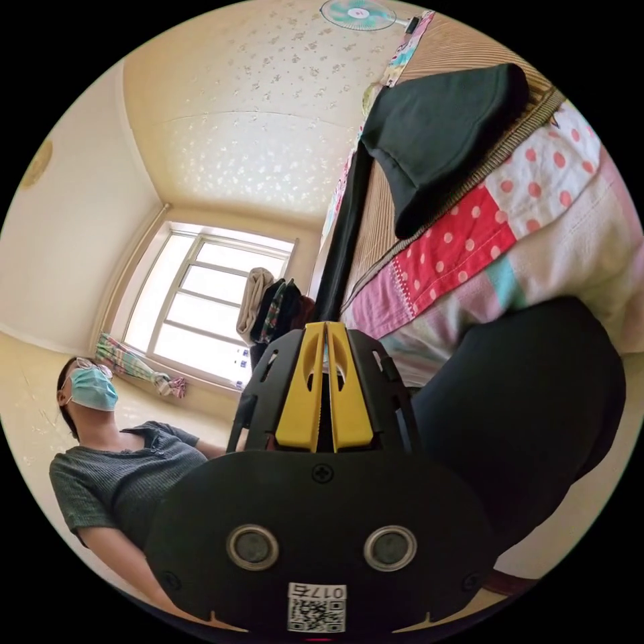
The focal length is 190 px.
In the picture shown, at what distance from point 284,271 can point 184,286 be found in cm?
140.4

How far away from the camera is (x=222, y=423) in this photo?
167.9 centimetres

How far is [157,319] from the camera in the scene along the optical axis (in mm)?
1949

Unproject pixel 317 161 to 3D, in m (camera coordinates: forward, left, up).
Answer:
(1.380, 0.026, 1.611)

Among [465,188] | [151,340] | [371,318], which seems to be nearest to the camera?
[465,188]

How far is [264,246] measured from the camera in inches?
92.91

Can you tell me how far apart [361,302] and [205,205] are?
2947 mm

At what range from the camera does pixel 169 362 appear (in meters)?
1.862

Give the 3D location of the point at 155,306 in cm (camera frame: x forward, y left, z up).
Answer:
(198.5, 224.6, 31.6)

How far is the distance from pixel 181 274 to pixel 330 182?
2.222 m

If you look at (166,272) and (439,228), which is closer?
(439,228)

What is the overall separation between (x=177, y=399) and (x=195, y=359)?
527 mm

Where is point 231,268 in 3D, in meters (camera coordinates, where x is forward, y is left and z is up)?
(2.274, 1.188, 0.817)

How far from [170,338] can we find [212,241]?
1.472 m

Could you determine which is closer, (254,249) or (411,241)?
(411,241)

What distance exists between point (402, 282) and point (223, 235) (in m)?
2.801

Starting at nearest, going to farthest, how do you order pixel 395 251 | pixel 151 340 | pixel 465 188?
1. pixel 465 188
2. pixel 395 251
3. pixel 151 340

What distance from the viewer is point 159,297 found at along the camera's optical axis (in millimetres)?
2018

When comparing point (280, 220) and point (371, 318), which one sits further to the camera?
point (280, 220)

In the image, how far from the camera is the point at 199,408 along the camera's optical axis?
5.799 ft

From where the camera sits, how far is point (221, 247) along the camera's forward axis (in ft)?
7.628

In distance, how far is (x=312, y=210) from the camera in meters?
2.031

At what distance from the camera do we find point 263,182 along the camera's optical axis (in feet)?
5.554
